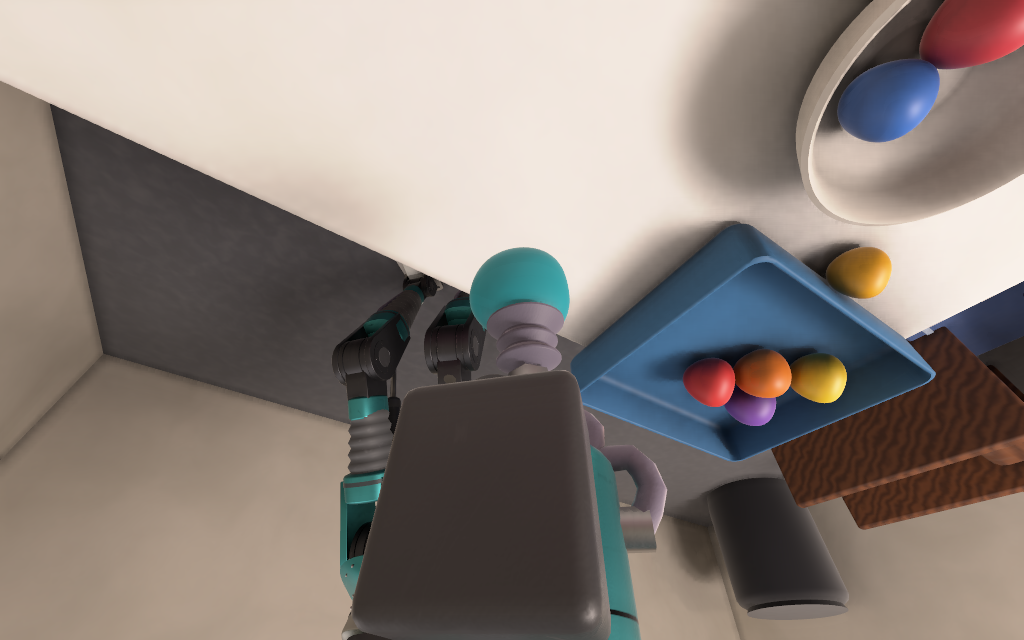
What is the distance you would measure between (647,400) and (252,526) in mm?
1727

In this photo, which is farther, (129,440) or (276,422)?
(276,422)

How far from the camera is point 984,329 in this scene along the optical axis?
1.292 m

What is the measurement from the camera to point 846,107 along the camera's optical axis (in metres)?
0.153

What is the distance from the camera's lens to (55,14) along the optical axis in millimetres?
154

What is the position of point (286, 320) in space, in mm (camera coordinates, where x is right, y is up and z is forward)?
(-790, -2, 1384)

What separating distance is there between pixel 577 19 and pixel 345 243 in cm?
112.2

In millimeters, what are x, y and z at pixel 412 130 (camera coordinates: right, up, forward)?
(-46, 87, 182)

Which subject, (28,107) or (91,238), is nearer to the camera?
(28,107)

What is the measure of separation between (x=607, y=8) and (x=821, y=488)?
1.788 meters

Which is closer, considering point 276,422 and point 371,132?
point 371,132

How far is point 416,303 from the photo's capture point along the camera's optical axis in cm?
106.3

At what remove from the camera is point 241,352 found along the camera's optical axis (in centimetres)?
151.9

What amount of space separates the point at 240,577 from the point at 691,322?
1779 millimetres

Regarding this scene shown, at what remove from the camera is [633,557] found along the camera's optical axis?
230.8 cm

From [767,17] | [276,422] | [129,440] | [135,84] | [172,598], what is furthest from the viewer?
[276,422]

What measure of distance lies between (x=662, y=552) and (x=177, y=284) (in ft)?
9.183

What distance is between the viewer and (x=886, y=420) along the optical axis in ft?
4.319

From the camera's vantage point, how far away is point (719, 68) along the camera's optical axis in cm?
16.2

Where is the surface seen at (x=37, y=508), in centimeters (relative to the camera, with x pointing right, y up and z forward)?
(-147.0, -58.4, 122.4)

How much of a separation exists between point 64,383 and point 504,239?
197.4 cm

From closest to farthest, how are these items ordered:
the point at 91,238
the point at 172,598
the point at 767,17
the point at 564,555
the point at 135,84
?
the point at 564,555 → the point at 767,17 → the point at 135,84 → the point at 91,238 → the point at 172,598

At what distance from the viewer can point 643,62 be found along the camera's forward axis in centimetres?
16.1
